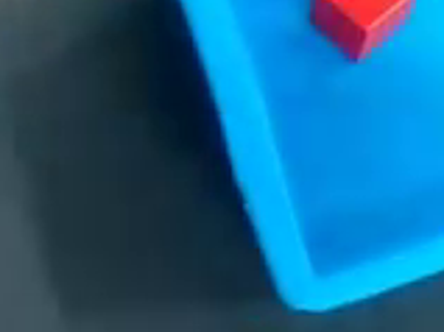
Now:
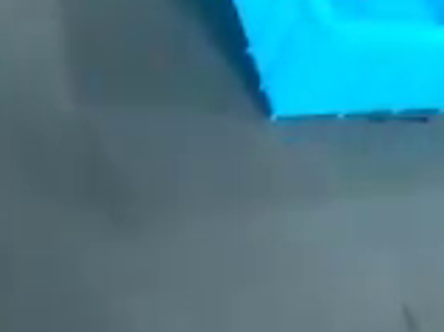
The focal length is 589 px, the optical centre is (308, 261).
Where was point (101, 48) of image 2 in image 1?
[86, 234]
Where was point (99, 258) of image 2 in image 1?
out of view
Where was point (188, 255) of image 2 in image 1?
out of view
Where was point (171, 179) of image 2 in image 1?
out of view
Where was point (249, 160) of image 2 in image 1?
out of view
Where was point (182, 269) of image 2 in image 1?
out of view
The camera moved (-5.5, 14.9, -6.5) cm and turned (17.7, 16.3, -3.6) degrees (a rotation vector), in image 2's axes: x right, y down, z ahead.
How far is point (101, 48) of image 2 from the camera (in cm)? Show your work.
Same point in image 1: (86, 234)
Lens distortion: too large to triangulate
Estimated depth ≈ 25.5 cm
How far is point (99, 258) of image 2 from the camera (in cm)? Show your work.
Same point in image 1: out of view, so can't triangulate
Estimated depth ≈ 21.8 cm
